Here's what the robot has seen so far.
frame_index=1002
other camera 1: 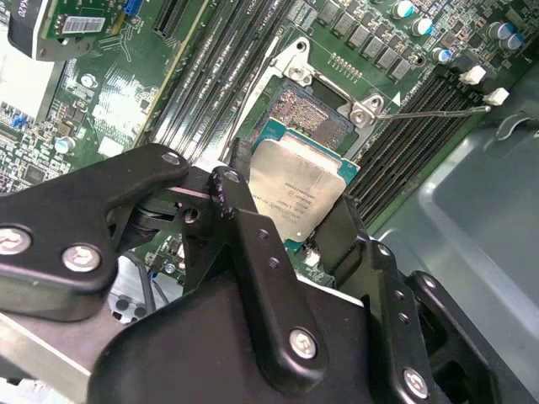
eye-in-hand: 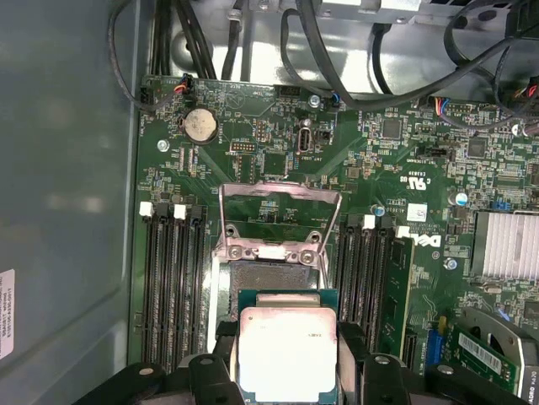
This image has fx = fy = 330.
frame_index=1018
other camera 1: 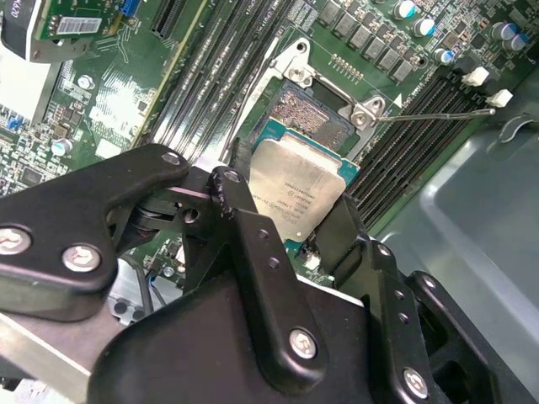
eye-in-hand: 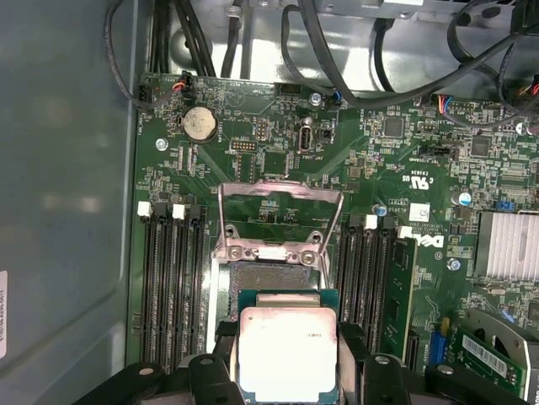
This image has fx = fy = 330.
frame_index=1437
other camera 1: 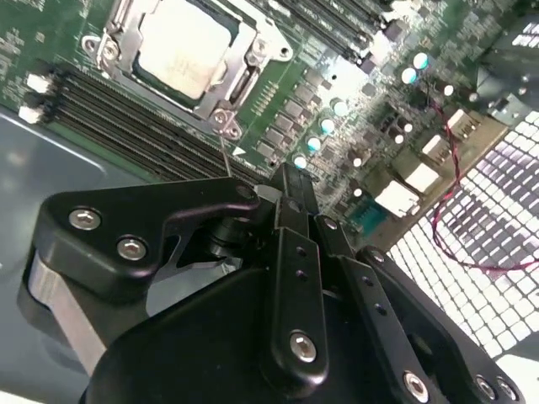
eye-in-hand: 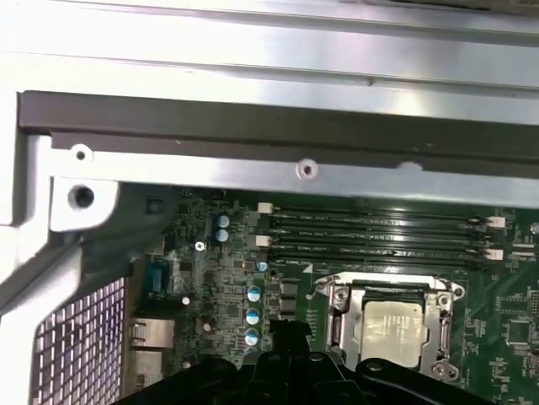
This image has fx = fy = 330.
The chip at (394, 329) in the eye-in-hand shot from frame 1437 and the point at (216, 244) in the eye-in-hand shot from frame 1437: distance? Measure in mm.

132 mm

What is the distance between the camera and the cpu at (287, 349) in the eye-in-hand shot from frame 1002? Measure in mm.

142 mm

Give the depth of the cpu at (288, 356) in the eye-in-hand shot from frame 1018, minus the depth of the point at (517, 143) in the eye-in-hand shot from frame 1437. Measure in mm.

68 mm

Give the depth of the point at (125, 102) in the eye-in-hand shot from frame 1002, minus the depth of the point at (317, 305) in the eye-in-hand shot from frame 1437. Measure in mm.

-30 mm

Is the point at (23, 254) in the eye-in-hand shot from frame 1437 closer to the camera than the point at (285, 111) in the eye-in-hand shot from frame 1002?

Yes

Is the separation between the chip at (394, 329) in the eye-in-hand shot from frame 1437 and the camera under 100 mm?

No

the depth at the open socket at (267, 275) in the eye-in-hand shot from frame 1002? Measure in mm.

220 mm

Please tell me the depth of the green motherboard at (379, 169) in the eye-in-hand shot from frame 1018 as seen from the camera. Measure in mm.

217 mm

